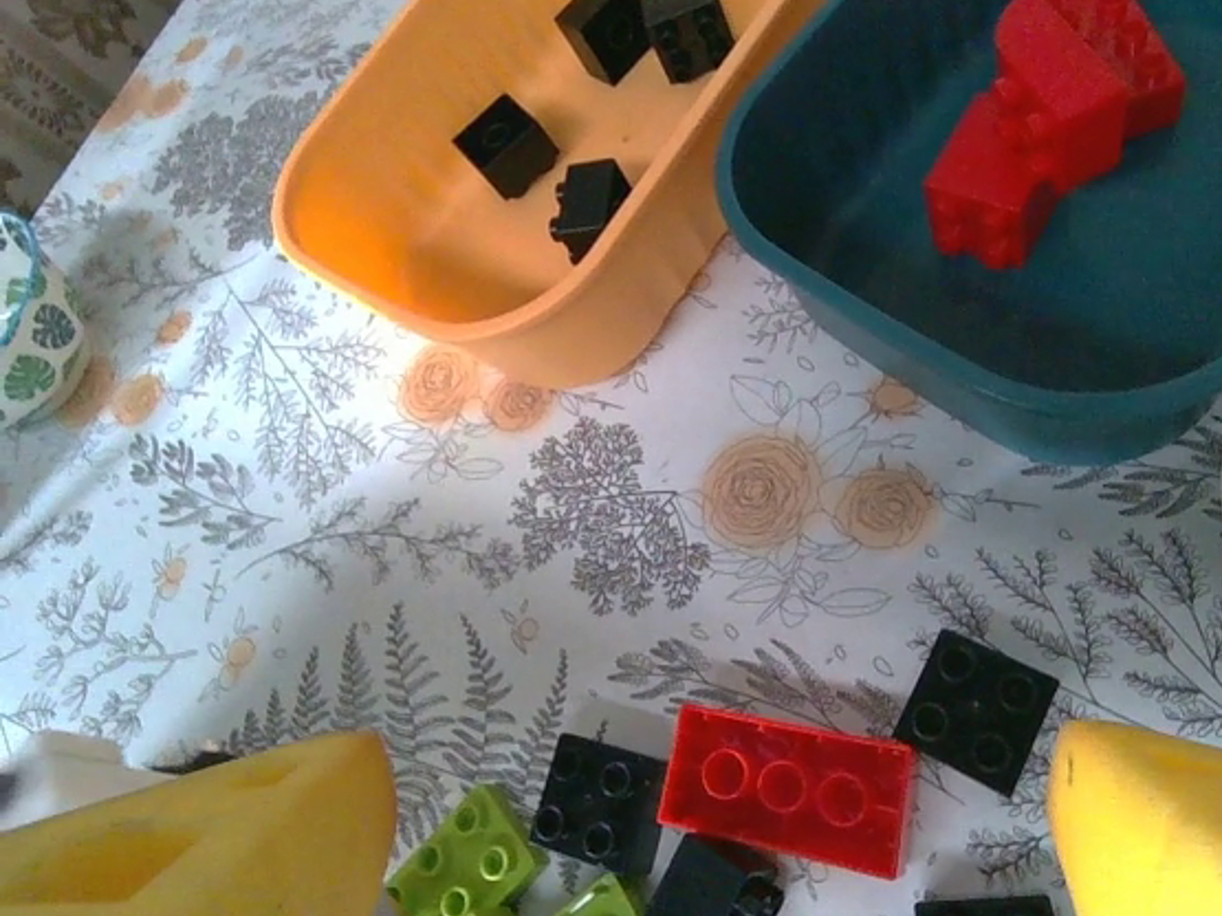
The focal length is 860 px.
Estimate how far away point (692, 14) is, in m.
0.336
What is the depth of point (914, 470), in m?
0.268
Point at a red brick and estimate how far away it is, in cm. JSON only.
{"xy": [789, 791], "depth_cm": 22.3}
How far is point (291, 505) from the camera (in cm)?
34.9
